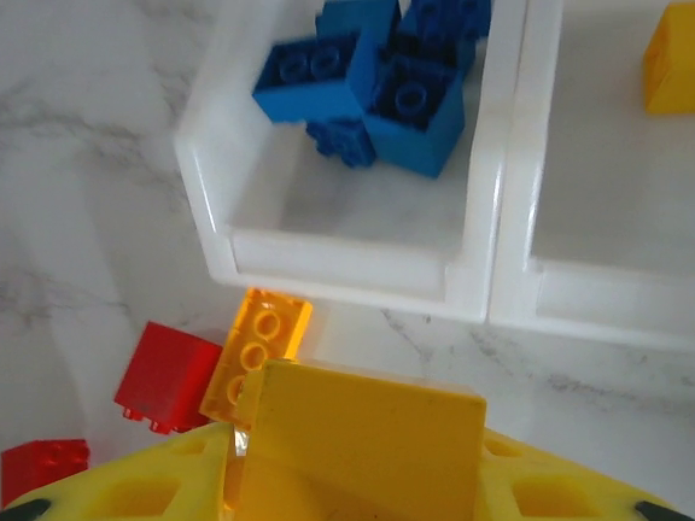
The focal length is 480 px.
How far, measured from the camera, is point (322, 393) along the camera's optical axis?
0.252 ft

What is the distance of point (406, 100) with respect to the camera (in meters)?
0.202

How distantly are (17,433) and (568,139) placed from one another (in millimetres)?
318

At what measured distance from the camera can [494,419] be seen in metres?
0.192

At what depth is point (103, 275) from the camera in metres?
0.269

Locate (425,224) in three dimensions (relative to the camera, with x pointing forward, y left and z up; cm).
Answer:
(22.4, -3.7, 1.7)

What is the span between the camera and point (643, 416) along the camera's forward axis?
179mm

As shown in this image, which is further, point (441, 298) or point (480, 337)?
point (480, 337)

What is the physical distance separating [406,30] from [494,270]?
0.124 m

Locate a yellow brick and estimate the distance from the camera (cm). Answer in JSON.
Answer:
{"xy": [360, 454], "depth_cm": 7.2}

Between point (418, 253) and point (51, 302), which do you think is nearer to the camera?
point (418, 253)

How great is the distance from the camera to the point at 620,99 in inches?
8.62

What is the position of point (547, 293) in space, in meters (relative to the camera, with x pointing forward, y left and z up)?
(0.162, -0.068, -0.011)

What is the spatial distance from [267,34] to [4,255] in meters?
0.221

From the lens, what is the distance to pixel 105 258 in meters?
0.272

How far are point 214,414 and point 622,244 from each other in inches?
7.50

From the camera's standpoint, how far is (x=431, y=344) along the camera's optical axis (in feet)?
0.683
